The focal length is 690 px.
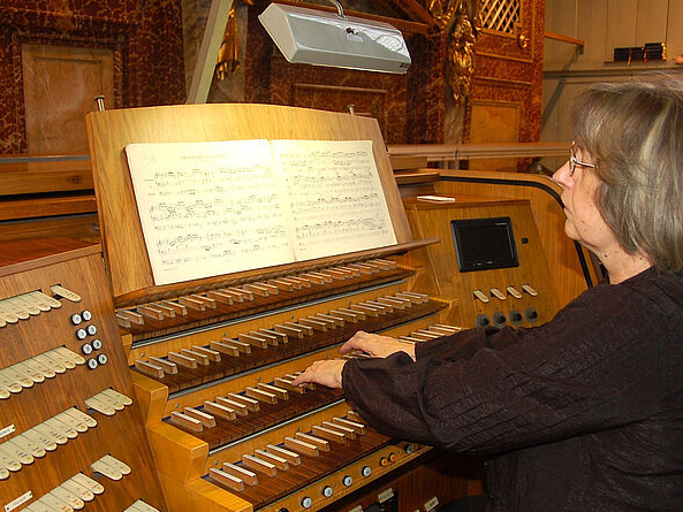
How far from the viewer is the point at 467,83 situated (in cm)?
607

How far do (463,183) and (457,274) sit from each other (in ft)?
2.83

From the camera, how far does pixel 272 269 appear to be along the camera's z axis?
2.03m

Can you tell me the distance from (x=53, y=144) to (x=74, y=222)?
6.56ft

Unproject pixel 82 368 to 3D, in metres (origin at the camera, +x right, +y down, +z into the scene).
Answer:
(-0.55, 0.24, 1.48)

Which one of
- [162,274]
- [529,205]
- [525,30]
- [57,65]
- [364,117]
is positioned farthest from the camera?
[525,30]

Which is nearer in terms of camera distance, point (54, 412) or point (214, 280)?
point (54, 412)

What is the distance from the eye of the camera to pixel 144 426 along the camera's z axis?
5.20ft

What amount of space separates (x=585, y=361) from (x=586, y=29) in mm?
7463

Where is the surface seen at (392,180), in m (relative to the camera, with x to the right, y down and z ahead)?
(0.19, -0.29, 2.62)

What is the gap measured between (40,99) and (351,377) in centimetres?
295

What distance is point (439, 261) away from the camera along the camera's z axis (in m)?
2.71

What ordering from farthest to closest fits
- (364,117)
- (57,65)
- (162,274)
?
(57,65) → (364,117) → (162,274)

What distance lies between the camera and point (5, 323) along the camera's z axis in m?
1.35

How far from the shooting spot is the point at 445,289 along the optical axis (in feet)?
8.86

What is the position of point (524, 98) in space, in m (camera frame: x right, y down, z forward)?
(1.92, -1.65, 7.28)

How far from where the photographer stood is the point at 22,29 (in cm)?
362

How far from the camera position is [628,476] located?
125 centimetres

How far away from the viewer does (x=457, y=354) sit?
5.77ft

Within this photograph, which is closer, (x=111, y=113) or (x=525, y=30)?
(x=111, y=113)

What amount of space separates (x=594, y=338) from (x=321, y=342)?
943 millimetres

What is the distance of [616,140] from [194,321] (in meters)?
1.14
